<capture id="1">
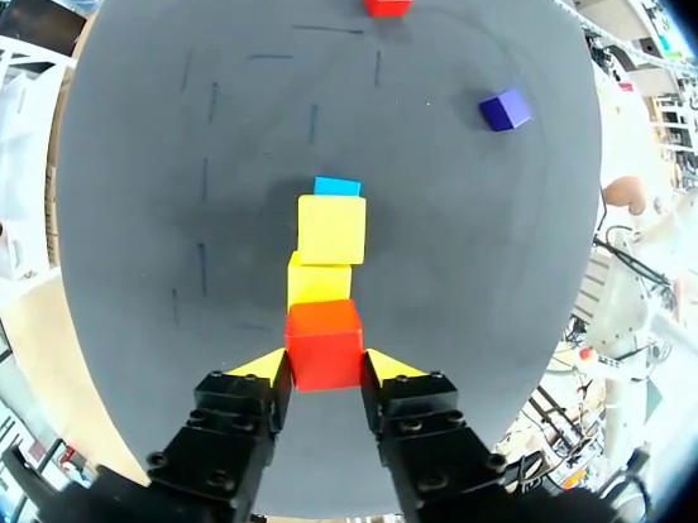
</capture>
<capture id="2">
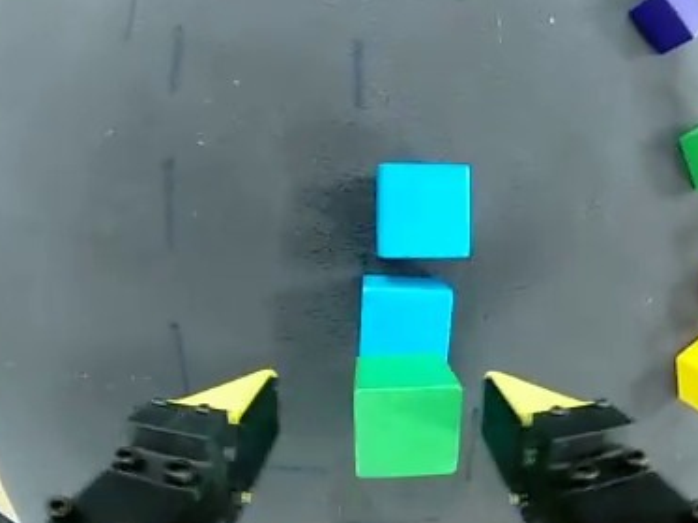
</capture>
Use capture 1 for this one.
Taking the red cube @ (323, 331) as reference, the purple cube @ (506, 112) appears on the right side in the photo.
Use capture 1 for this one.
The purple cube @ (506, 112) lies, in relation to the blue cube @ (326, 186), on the right side of it in the image.
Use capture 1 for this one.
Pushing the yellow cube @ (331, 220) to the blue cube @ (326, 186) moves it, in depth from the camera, farther
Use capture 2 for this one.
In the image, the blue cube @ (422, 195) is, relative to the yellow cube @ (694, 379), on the left.
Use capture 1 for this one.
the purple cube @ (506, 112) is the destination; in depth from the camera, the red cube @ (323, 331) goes farther
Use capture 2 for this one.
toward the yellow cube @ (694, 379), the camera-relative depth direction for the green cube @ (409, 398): farther
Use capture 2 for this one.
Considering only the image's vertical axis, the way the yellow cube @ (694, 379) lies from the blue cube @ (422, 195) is down.
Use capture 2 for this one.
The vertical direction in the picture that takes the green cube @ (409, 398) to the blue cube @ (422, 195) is up.
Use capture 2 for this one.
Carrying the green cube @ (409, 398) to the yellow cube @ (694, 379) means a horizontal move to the right in the frame.
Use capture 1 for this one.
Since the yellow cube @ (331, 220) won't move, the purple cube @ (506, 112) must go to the left in the image to meet it.
